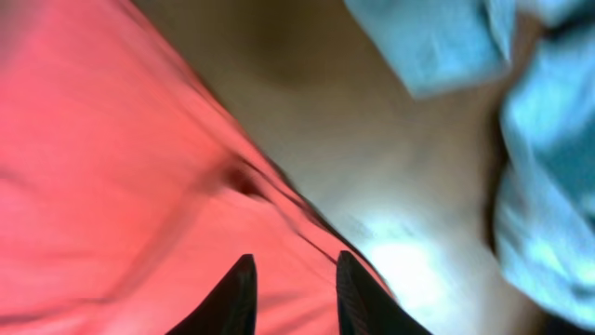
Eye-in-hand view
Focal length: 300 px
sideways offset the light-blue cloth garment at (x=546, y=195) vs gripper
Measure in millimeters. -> Right by 111 mm.
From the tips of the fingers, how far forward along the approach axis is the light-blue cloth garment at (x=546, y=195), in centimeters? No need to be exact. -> 4 cm.
